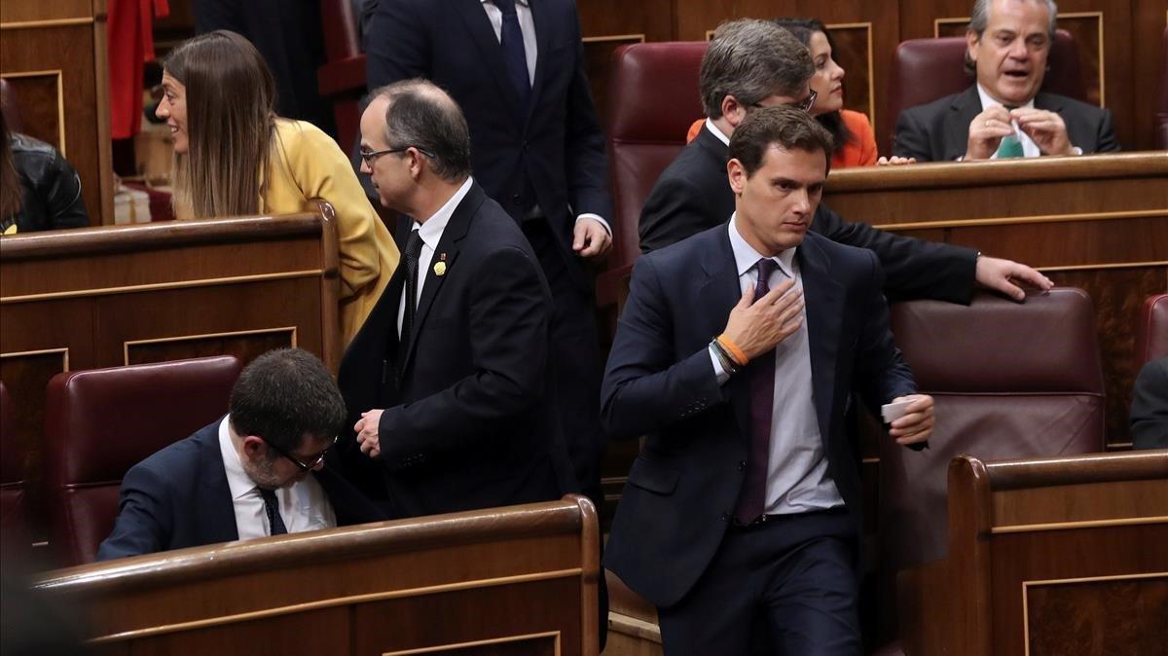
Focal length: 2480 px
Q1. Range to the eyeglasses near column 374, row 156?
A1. 15.9 ft

